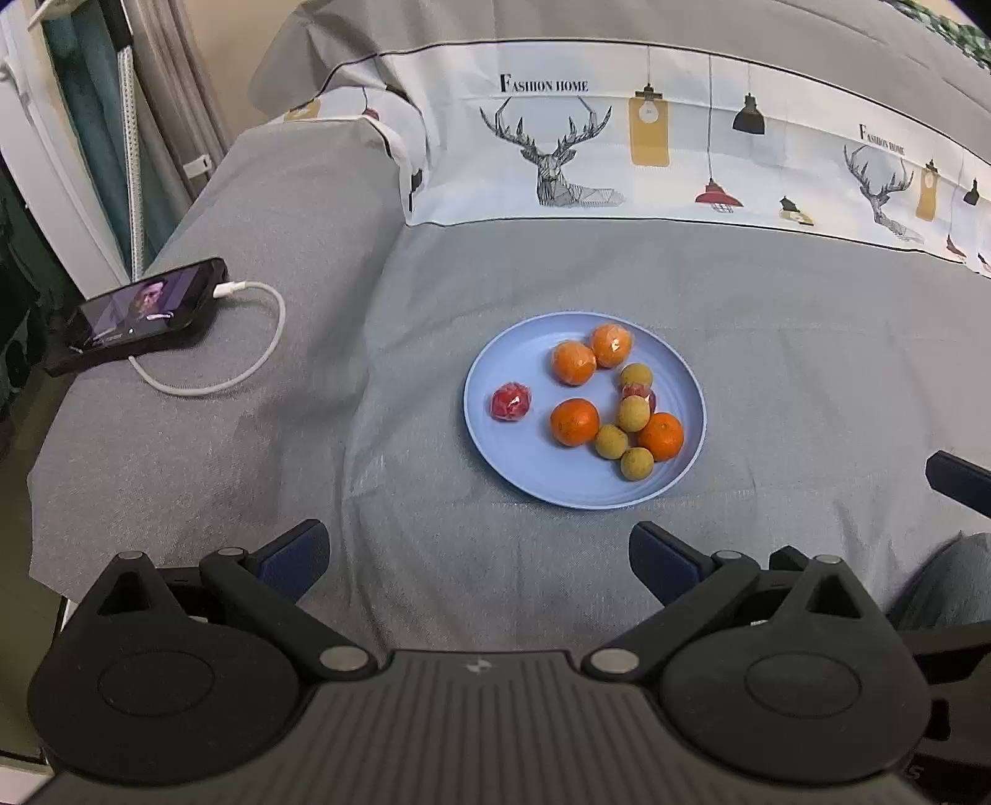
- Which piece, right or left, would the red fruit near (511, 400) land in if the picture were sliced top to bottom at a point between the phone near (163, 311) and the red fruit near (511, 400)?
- right
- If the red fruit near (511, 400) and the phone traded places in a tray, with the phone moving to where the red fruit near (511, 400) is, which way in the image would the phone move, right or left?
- right
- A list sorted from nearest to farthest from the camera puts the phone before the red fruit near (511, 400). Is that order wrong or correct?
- correct
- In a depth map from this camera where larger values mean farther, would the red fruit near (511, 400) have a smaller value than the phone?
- no
